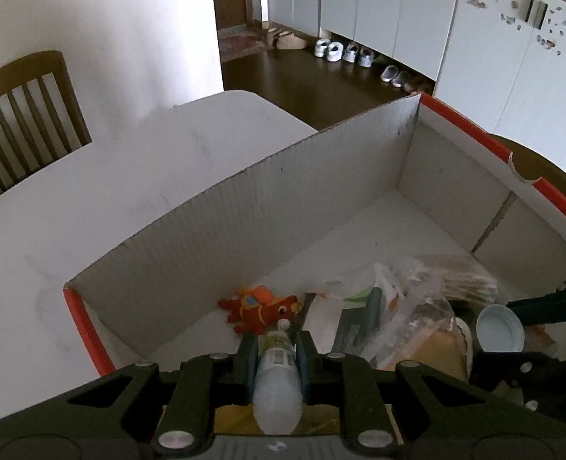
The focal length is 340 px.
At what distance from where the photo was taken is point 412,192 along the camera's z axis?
281 mm

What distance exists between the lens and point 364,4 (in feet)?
5.310

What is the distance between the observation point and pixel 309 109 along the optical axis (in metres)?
1.650

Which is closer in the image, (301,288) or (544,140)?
(301,288)

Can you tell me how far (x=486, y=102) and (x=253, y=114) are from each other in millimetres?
1526

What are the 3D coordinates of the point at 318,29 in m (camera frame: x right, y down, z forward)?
(0.243, -1.364, 2.026)

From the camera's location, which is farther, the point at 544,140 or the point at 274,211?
the point at 544,140

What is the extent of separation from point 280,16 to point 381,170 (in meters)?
2.519

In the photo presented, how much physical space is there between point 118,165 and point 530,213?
0.372 meters

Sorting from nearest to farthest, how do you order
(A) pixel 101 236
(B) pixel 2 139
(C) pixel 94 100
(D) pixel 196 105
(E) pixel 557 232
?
(E) pixel 557 232 → (A) pixel 101 236 → (D) pixel 196 105 → (B) pixel 2 139 → (C) pixel 94 100

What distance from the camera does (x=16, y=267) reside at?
0.249 meters

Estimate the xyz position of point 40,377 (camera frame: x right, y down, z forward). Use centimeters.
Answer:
(-18.1, 10.6, 19.0)

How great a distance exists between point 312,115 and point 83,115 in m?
1.080

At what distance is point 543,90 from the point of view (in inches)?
42.83

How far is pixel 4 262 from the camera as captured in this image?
25.3cm

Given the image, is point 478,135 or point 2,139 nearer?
point 478,135

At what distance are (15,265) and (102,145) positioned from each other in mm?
171

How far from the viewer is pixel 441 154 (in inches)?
9.38

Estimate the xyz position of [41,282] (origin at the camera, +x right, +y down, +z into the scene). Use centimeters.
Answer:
(-20.9, 4.1, 24.0)

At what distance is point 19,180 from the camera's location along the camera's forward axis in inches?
31.05

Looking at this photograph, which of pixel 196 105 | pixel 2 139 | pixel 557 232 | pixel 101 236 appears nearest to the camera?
pixel 557 232

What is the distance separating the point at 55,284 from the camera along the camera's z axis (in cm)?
24.0

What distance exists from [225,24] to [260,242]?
2.678 m
